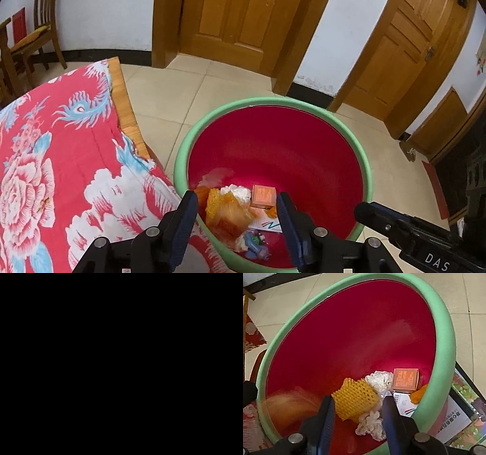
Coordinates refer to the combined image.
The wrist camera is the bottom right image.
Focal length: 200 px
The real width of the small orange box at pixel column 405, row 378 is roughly fifty-two millimetres.
